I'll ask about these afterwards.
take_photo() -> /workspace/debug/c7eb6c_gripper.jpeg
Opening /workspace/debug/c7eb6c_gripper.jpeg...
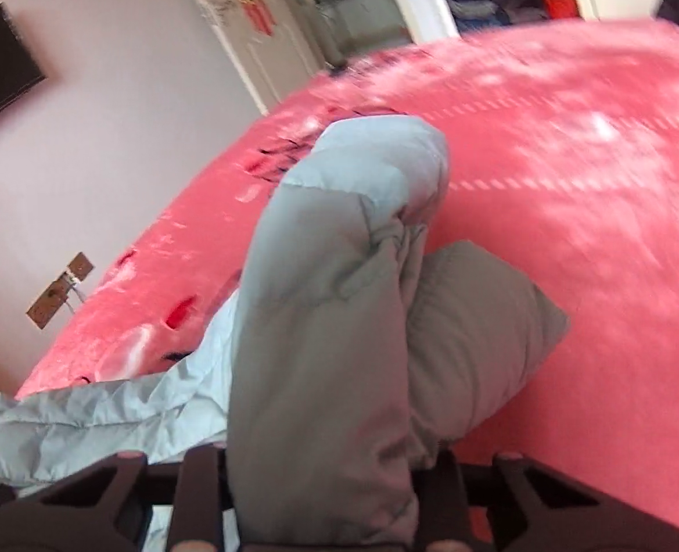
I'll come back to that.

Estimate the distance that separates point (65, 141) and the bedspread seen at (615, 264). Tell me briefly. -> Just about 1779 millimetres.
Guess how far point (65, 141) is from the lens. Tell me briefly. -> It's roughly 1410 millimetres from the lens.
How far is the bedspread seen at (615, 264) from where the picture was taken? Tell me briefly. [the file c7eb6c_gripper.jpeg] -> Around 295 millimetres.
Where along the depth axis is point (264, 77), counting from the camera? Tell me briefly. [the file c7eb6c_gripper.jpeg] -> Approximately 2381 millimetres.
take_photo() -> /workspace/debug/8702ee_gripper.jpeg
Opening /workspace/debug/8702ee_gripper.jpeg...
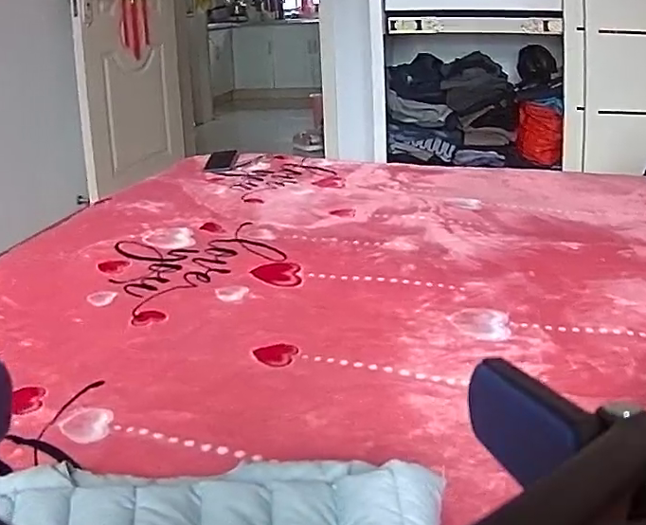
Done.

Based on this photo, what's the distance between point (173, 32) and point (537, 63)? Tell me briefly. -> Best guess: 1661 millimetres.
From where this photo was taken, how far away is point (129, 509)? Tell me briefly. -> 472 millimetres.
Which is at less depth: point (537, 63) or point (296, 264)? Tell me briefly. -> Point (296, 264) is closest.
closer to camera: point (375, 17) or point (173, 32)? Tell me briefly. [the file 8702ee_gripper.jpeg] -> Point (375, 17), by the look of it.
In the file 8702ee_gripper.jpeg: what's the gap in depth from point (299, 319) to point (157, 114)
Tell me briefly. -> Point (157, 114) is farther by 2229 millimetres.
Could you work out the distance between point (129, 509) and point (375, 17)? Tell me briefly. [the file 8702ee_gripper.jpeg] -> 2274 millimetres
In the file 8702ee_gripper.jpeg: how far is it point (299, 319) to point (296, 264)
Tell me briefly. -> Roughly 184 millimetres in a straight line.
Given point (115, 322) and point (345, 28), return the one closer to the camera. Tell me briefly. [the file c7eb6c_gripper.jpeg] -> Point (115, 322), I think.
